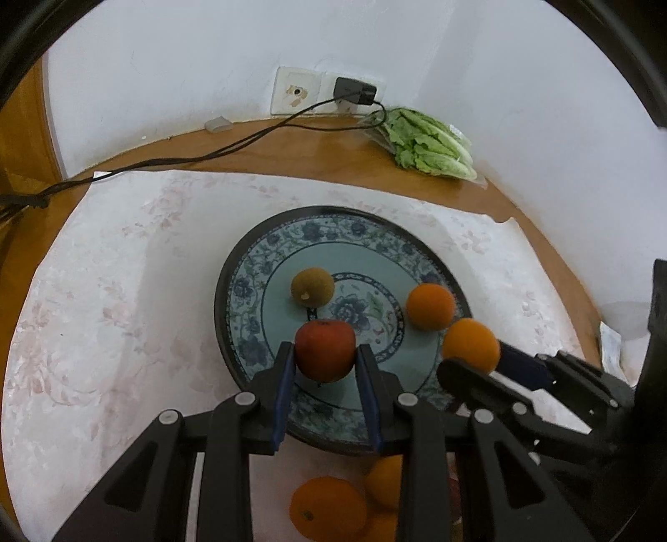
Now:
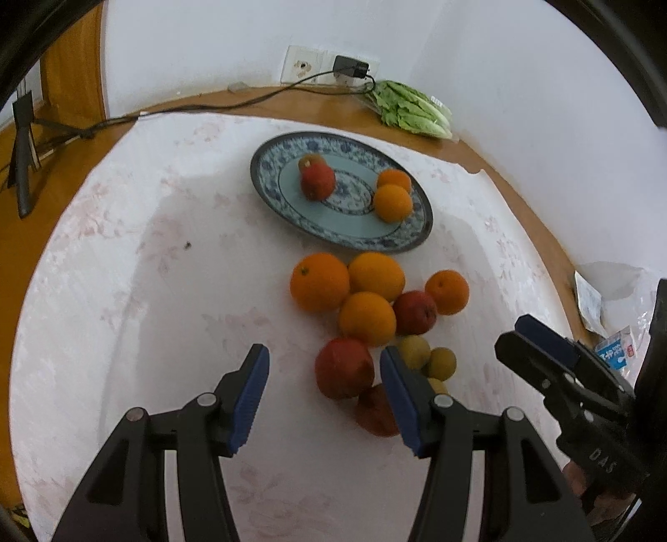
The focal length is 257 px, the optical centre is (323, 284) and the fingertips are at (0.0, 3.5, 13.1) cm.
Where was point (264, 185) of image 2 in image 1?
[238, 332]
